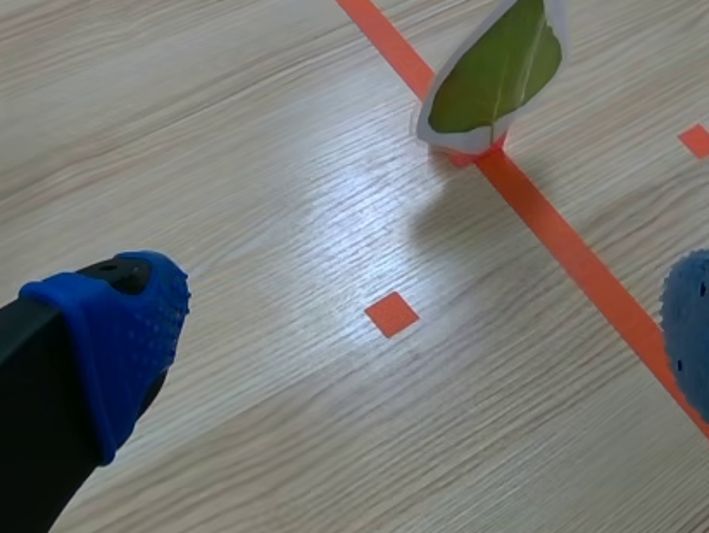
Depth-wise, which is further back, the surface at (544,430) or the surface at (378,112)?
(A) the surface at (544,430)
(B) the surface at (378,112)
B
what depth is the surface at (433,244) at
(A) 35.9 centimeters
(B) 78.9 centimeters
(C) 53.2 centimeters
A
Find the depth of the surface at (99,64).
(A) 23.1 centimeters
(B) 41.7 centimeters
B
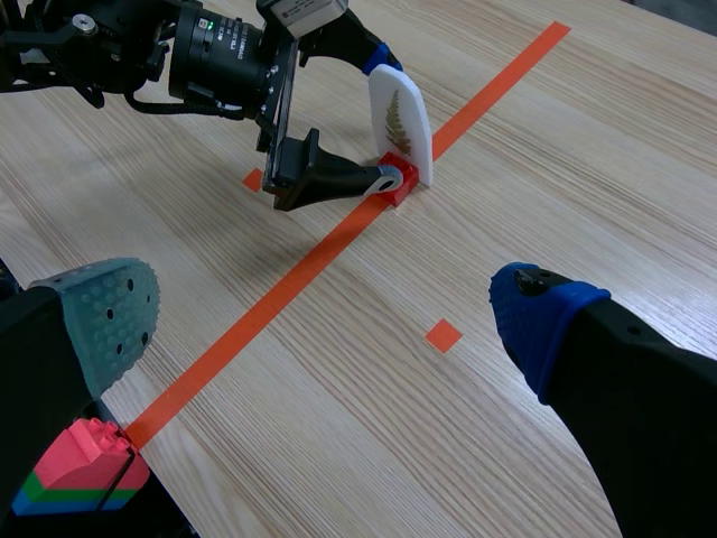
Depth-wise, which is further back, the surface at (564,131) or the surface at (331,24)?
(A) the surface at (331,24)
(B) the surface at (564,131)
B
what depth is the surface at (493,238) at
(A) 22.6 centimeters
(B) 35.5 centimeters
B
Find the depth of the surface at (439,159).
(A) 6.2 centimeters
(B) 11.4 centimeters
(C) 21.2 centimeters
(D) 39.2 centimeters
D
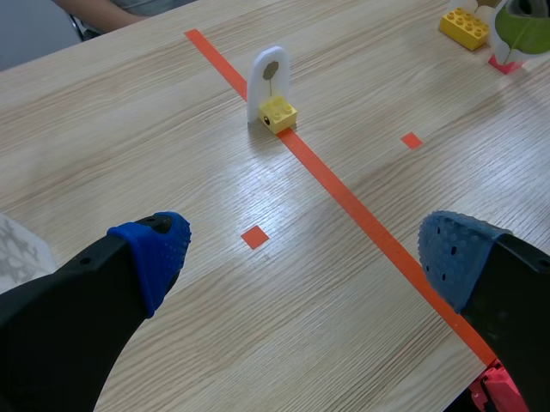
Depth-wise, which is further back, the surface at (310,297) or the surface at (287,166)?
(A) the surface at (310,297)
(B) the surface at (287,166)
B
what depth is the surface at (38,310) at
(A) 6.3 centimeters
(B) 3.5 centimeters
(C) 11.3 centimeters
A
Find the depth of the surface at (496,392).
(A) 26.3 centimeters
(B) 6.8 centimeters
(C) 13.4 centimeters
A
